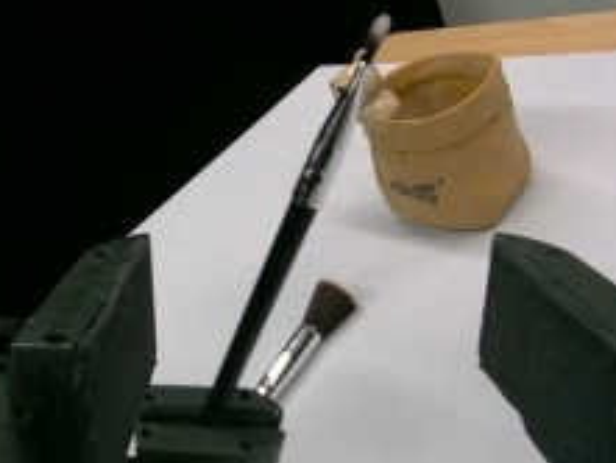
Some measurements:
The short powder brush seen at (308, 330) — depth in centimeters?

32

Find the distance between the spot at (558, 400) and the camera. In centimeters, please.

8

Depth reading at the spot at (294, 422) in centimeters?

29

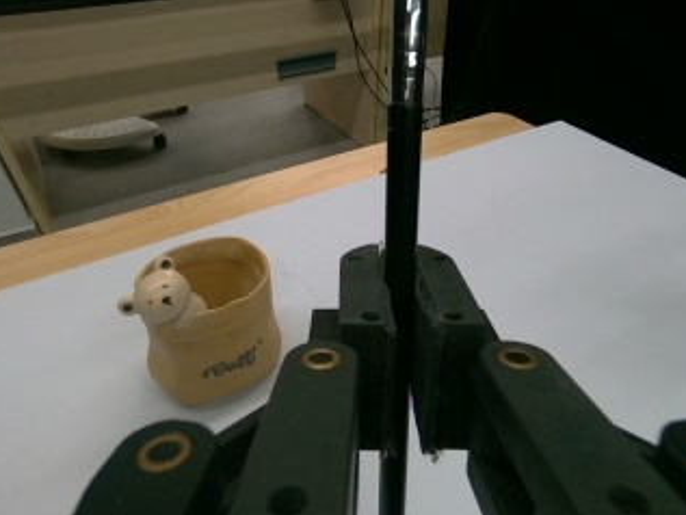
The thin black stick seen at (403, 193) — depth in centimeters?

9

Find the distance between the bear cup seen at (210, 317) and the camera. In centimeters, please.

25

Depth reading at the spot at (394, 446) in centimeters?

10

